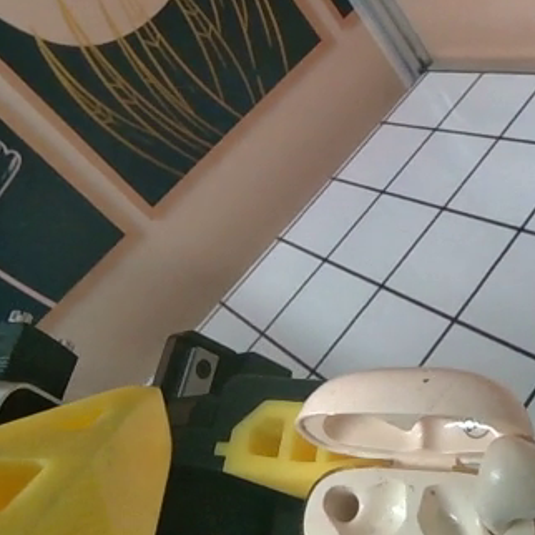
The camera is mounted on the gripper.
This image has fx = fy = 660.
What is the forward (approach-axis) distance from the jaw tips to the case at [387, 524]? (Unit: centimetres)
1.5 cm
How far does the arm still need to advance before the fingertips are even with the earbud at [524, 484]? (Unit: centimetres)
0.8 cm
left or right to line up w/ the earbud at [524, 484]?
A: left B: right
B: right
